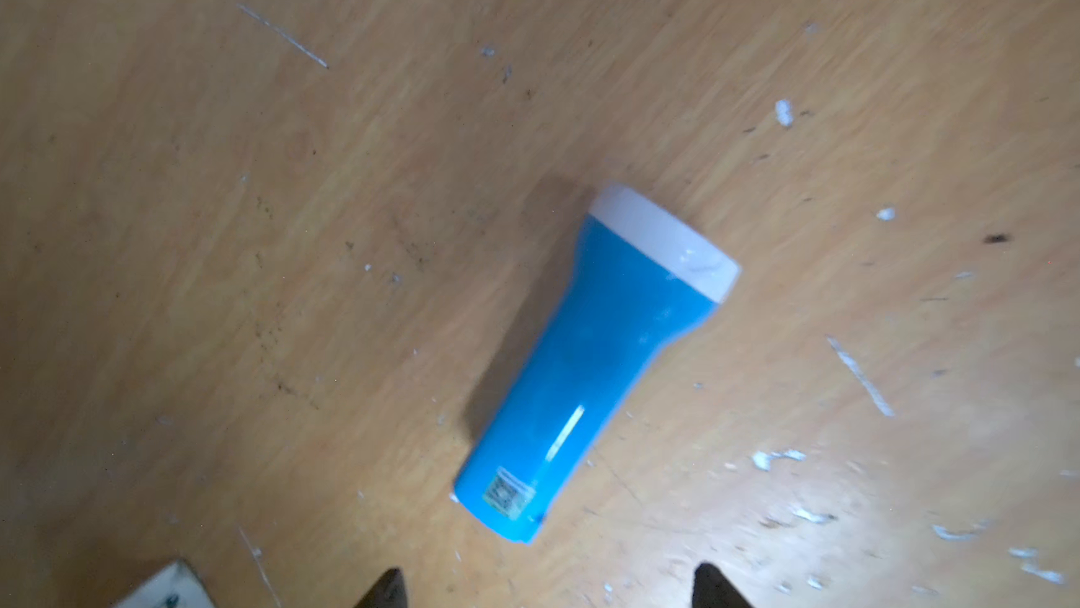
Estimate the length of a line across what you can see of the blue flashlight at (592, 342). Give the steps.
Actual size ≈ 11.0 cm
Edge pixels: (470, 512), (680, 221)
Apparent size = √((680 − 470)² + (512 − 221)²) = 359 px
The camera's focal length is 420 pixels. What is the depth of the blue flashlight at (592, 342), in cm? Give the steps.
Depth = focal length × actual size / apparent size = 420 × 11.0 / 359 = 12.9 cm
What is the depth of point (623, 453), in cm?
16.1
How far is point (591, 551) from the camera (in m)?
0.169
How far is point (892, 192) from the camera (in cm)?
13.3
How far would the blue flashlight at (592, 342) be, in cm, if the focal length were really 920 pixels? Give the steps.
Depth = focal length × actual size / apparent size = 920 × 11.0 / 359 = 28.2 cm
